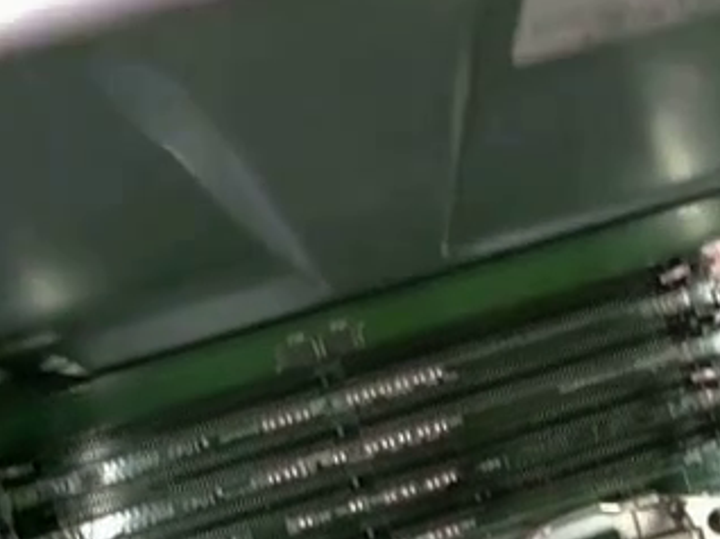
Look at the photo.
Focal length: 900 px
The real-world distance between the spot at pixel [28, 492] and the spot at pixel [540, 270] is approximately 106mm.
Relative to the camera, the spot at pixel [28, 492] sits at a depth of 173mm.
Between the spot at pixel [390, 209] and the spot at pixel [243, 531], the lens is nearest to the spot at pixel [390, 209].
